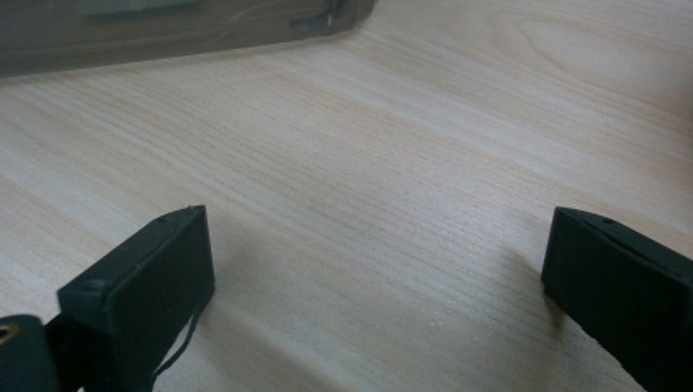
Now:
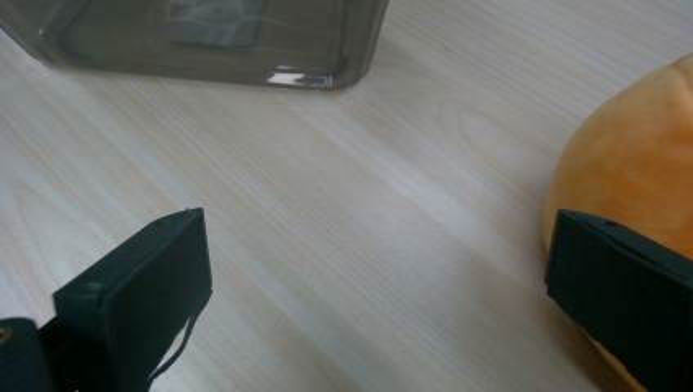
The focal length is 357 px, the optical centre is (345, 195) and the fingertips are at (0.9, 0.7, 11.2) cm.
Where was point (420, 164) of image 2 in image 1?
[499, 105]
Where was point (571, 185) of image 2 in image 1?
out of view
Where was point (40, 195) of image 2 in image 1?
out of view
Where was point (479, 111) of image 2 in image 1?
[547, 18]
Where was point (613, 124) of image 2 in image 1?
out of view
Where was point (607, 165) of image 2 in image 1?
out of view
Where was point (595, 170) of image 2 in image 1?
out of view
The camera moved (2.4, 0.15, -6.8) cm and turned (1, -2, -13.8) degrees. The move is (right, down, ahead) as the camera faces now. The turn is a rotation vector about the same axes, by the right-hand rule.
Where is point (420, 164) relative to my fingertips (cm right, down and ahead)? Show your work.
Same point in image 1: (499, 105)
Lens distortion: small
Without the rotation = (499, 105) rotated by (-1, 2, 13.8) degrees = (530, 151)
Parallax in x = 530 − 420 = 110 px
Pixels from centre = 530 − 345 = 185 px
Depth = (focal length × move right − pixels from centre × move ahead) / parallax = (357 × 2.4 − 185 × (-6.8)) / 110 = (856.8 − (-1258)) / 110 = 2114.8 / 110 = 19.2 cm
Right of the camera = (x − centre x) × depth / focal length = (420 − 345) × 19.2 / 357 = 4.0 cm
Down from the camera = (y − centre y) × depth / focal length = (164 − 195) × 19.2 / 357 = -1.7 cm
Offset = (right, down, depth) − fingertips = (4.0, -1.7, 19.2) − (0.9, 0.7, 11.2) = (3.1, -2.4, 8.0) cm
Between the fingers? no
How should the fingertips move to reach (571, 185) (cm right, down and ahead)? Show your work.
Same point in image 1: out of view, so can't triangulate
Depth ≈ 13.1 cm
Right of the camera = (x − centre x) × depth / focal length = (571 − 345) × 13.1 / 357 = 8.3 cm
Down from the camera = (y − centre y) × depth / focal length = (185 − 195) × 13.1 / 357 = -0.4 cm
Offset = (right, down, depth) − fingertips = (8.3, -0.4, 13.1) − (0.9, 0.7, 11.2) = (7.4, -1.1, 1.9) cm
Between the fingers? no
